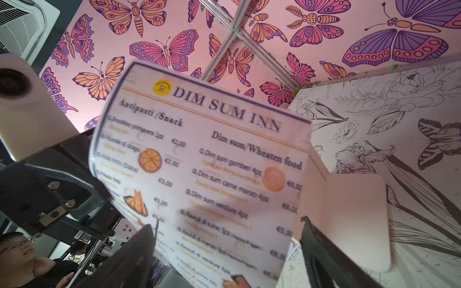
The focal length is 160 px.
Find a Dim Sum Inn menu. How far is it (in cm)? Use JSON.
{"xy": [204, 174], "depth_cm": 9.2}
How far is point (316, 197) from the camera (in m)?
0.311
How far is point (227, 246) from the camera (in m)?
0.089
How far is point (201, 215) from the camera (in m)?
0.092
